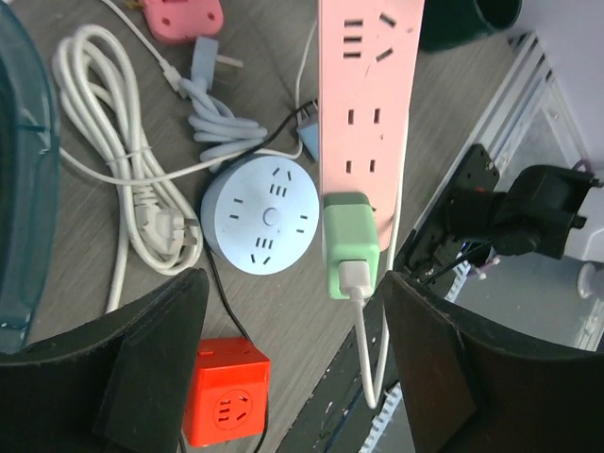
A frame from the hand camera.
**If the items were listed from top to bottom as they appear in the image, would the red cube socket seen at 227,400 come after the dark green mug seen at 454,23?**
yes

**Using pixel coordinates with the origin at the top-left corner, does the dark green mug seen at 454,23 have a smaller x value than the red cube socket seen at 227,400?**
no

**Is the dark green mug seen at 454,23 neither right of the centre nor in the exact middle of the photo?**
no

